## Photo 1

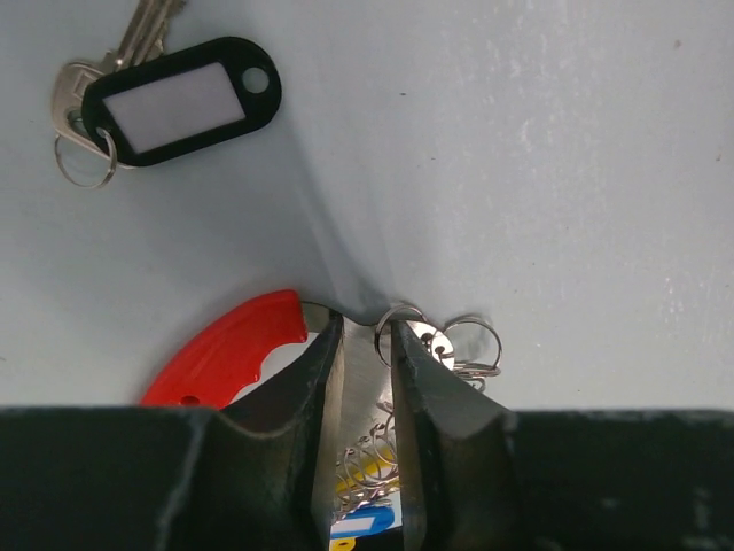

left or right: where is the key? left
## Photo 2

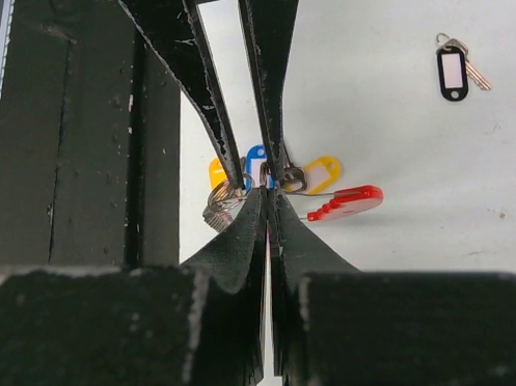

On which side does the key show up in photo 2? right
